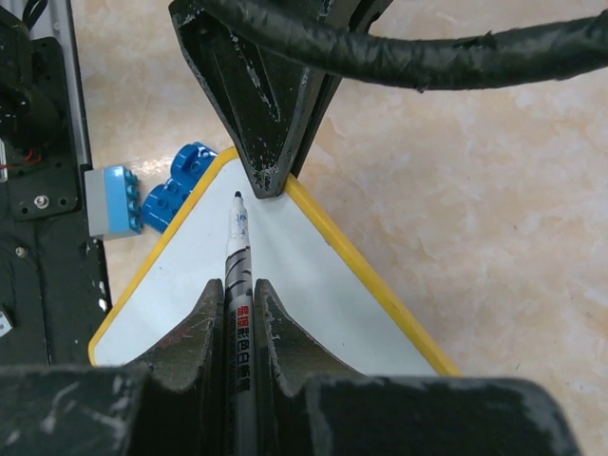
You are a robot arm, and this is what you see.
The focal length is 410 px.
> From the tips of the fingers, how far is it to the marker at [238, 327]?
Roughly 1.9 in.
